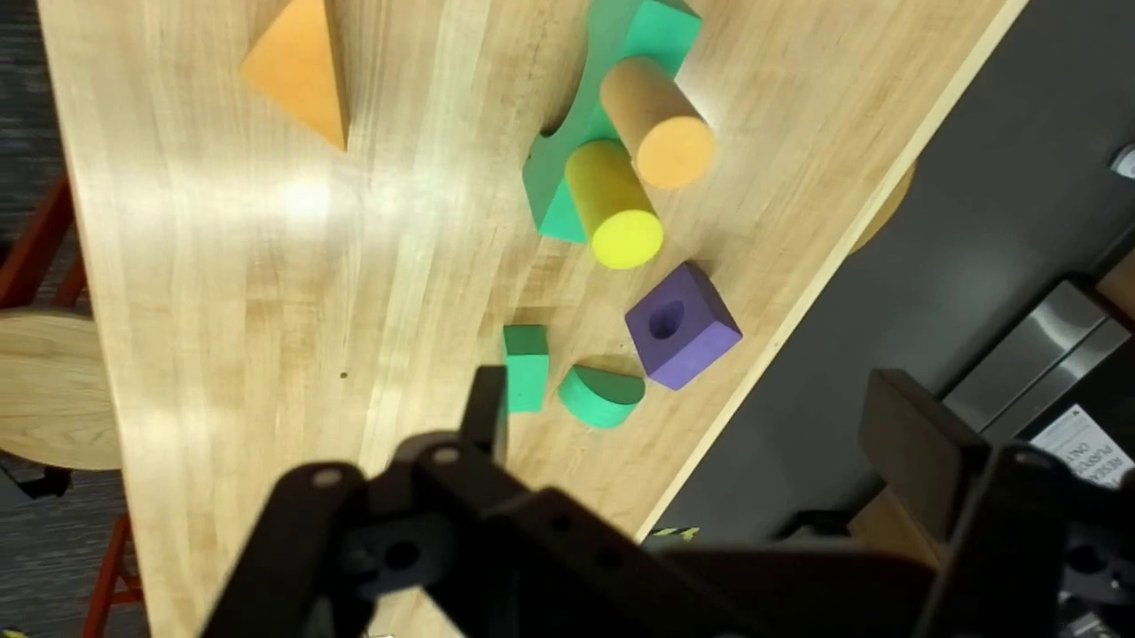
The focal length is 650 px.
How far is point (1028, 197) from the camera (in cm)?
195.4
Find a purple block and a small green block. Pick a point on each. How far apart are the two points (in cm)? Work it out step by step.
Purple block: at (679, 322), depth ~ 55.0 cm
Small green block: at (526, 339), depth ~ 55.6 cm
Difference in the image plane ~ 13.1 cm
Depth difference = 55.6 - 55.0 = 0.6 cm
Distance = sqrt(difference in the image plane**2 + depth difference**2) = sqrt(13.1**2 + 0.6**2) = 13.1 cm
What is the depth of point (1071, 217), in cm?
204.6
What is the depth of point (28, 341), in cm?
91.6
